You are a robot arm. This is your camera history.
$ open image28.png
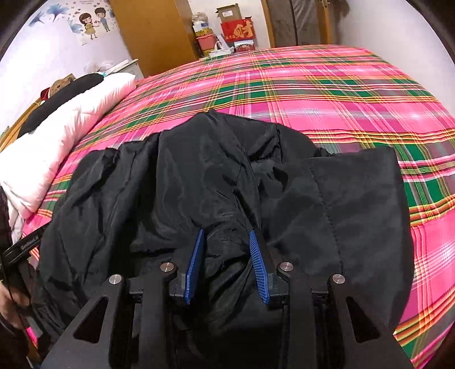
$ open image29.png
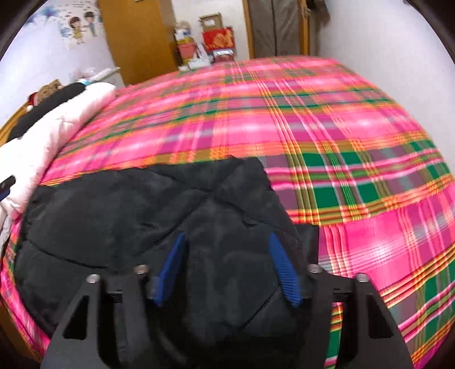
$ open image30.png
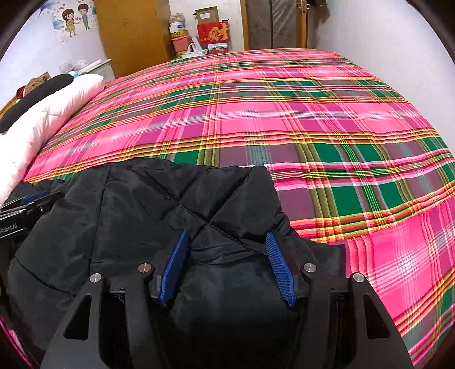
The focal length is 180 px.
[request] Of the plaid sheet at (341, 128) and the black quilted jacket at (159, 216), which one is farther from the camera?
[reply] the plaid sheet
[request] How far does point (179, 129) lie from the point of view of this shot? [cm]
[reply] approximately 27.2 cm
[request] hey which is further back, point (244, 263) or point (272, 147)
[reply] point (272, 147)
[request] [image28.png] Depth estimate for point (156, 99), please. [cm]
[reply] approximately 51.3 cm
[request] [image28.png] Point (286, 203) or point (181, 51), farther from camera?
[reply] point (181, 51)
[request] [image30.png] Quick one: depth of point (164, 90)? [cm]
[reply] approximately 42.9 cm
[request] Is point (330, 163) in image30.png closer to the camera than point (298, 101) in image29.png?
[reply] yes
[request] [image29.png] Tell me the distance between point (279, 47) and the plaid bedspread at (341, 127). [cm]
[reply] approximately 273.7 cm
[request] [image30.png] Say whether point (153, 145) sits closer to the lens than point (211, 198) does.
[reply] no
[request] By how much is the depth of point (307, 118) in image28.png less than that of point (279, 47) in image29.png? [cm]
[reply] 170.0 cm
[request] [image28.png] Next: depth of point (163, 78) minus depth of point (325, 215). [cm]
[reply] approximately 60.4 cm
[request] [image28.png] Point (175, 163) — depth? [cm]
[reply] approximately 15.7 cm
